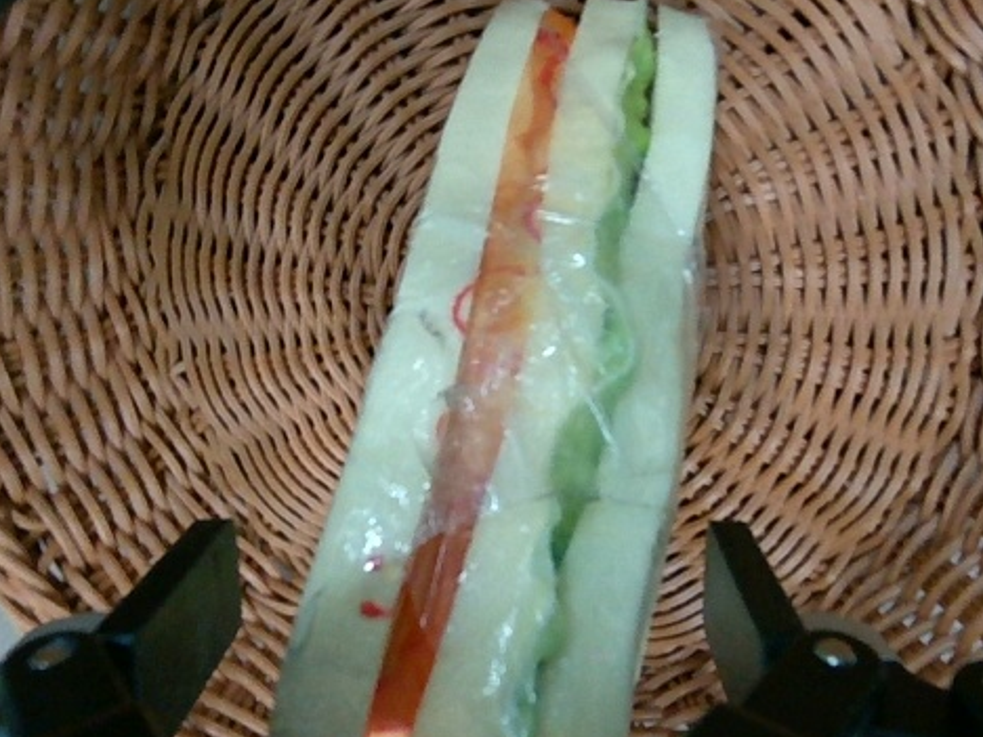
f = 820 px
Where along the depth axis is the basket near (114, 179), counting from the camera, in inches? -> 8.5
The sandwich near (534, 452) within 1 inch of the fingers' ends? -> no
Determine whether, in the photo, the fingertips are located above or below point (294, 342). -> below
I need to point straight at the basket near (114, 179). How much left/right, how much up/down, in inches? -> left: 4.0, up: 2.7
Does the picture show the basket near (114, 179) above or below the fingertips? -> above
